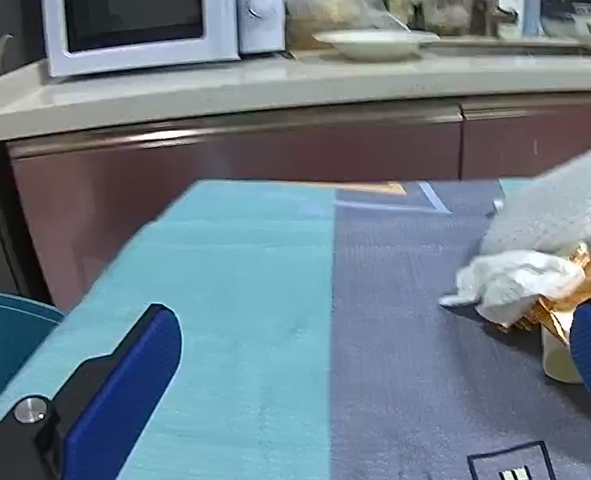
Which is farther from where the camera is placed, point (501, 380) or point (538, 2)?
point (538, 2)

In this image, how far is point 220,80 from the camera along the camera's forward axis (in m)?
0.678

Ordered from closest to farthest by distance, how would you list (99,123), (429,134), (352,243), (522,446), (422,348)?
(522,446)
(422,348)
(352,243)
(99,123)
(429,134)

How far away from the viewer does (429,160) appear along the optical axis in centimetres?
73.0

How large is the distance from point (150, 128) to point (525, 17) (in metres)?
1.080

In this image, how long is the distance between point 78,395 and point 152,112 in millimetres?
614

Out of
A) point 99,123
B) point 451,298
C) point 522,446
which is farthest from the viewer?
point 99,123

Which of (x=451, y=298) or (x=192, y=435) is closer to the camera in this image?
(x=192, y=435)

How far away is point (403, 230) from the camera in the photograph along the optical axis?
1.355 feet

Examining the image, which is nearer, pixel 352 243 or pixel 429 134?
pixel 352 243

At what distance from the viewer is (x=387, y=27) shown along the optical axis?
1091mm

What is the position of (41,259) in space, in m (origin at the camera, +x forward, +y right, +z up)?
(0.725, -0.424, -0.045)

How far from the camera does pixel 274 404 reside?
25.3cm

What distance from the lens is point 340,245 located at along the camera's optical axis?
0.398 meters

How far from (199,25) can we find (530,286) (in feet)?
2.251

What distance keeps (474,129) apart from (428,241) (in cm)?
40.7

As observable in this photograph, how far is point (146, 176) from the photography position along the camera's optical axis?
0.679 meters

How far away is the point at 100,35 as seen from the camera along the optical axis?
0.755 metres

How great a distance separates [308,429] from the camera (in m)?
0.236

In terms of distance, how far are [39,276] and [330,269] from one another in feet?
2.062

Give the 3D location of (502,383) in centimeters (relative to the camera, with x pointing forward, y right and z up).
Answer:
(24.6, 11.2, -8.4)

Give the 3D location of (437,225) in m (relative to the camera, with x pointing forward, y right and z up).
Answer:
(0.414, 0.125, 0.011)

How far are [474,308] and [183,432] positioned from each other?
7.91 inches
